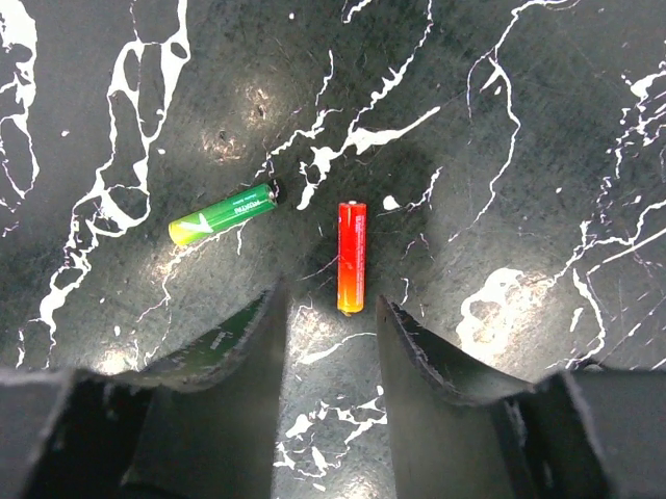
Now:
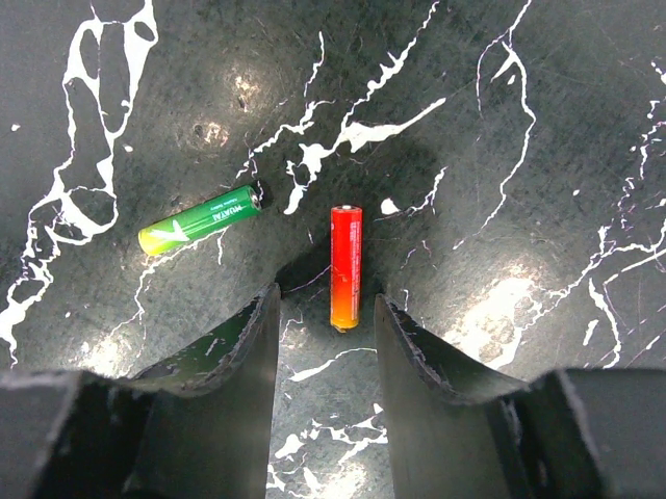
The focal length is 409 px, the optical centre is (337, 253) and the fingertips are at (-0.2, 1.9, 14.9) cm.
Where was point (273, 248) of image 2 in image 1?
[286, 240]
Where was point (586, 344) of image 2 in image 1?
[572, 330]
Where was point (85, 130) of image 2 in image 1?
[125, 135]
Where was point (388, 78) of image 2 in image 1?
[389, 89]
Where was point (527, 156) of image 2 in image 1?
[513, 157]
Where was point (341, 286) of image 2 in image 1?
[347, 274]
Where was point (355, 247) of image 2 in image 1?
[360, 238]
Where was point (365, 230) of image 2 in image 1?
[369, 224]
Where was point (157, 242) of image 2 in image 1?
[186, 233]
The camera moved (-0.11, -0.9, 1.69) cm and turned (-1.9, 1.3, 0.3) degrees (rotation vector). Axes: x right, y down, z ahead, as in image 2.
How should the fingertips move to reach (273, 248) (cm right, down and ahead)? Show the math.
Same point in image 1: (286, 240)
Lens distortion: small
Without the rotation = (286, 240) rotated by (1.9, -1.3, -0.3) degrees = (276, 227)
Shift in y = 227 - 248 = -21 px
Pixels from centre = 227 - 253 = -26 px
Depth = (focal length * move down - pixels from centre * move ahead) / shift = (409 * (-0.9) - (-26) * 1.69) / (-21) = (-368.1 - (-43.94)) / (-21) = -324.16 / (-21) = 15.4 cm
Right of the camera = (x - centre x) * depth / focal length = (273 - 337) * 15.4 / 409 = -2.4 cm
Down from the camera = (y - centre y) * depth / focal length = (248 - 253) * 15.4 / 409 = -0.2 cm
From the fingertips = (right, down, depth) - fingertips = (-2.4, -0.2, 15.4) - (-0.2, 1.9, 14.9) = (-2.2, -2.1, 0.5) cm
Between the fingers? no
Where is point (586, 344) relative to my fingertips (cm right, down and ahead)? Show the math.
Same point in image 1: (572, 330)
Lens distortion: small
Without the rotation = (572, 330) rotated by (1.9, -1.3, -0.3) degrees = (559, 314)
Shift in y = 314 - 344 = -30 px
Pixels from centre = 314 - 253 = 61 px
Depth = (focal length * move down - pixels from centre * move ahead) / shift = (409 * (-0.9) - 61 * 1.69) / (-30) = (-368.1 - 103.09) / (-30) = -471.19 / (-30) = 15.7 cm
Right of the camera = (x - centre x) * depth / focal length = (586 - 337) * 15.7 / 409 = 9.6 cm
Down from the camera = (y - centre y) * depth / focal length = (344 - 253) * 15.7 / 409 = 3.5 cm
From the fingertips = (right, down, depth) - fingertips = (9.6, 3.5, 15.7) - (-0.2, 1.9, 14.9) = (9.8, 1.6, 0.8) cm
Between the fingers? no
